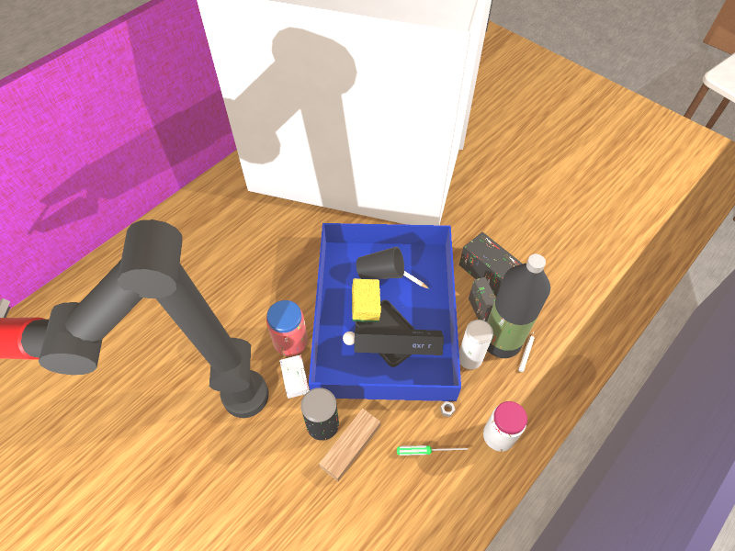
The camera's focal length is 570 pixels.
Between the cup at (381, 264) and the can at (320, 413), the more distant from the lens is the cup.
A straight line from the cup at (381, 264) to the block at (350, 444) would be 39cm long.
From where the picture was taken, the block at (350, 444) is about 111cm away.
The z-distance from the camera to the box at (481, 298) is 123cm.
